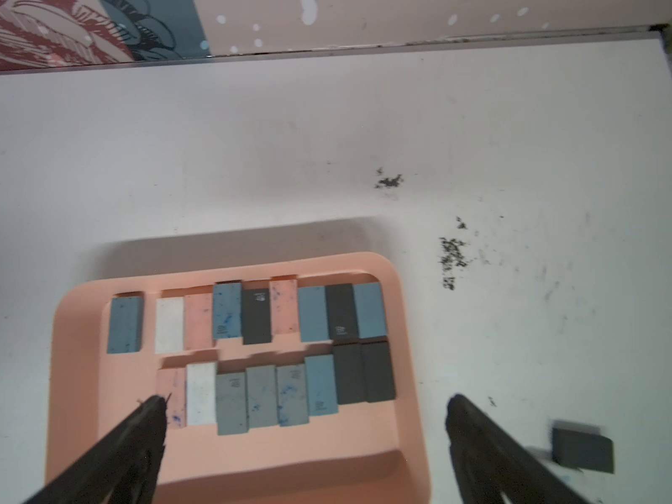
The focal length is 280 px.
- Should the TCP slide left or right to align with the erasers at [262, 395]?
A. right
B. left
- B
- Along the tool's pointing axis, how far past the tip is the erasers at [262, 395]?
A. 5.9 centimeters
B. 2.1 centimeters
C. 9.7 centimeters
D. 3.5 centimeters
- C
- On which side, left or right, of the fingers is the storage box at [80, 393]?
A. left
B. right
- A
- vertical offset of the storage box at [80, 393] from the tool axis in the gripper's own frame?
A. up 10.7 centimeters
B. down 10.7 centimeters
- B
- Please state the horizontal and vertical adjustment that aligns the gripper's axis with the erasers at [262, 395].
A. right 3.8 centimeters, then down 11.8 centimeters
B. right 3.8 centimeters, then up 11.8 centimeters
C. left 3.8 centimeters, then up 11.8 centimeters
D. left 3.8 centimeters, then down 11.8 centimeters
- D
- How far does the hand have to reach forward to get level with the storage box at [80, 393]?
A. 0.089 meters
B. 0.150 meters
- A
